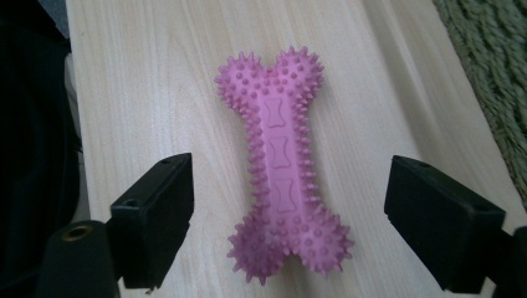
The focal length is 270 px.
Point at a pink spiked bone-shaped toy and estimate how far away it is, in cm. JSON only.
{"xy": [290, 226], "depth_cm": 12.3}
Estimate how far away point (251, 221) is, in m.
0.13
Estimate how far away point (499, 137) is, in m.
0.15
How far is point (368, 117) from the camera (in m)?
0.16
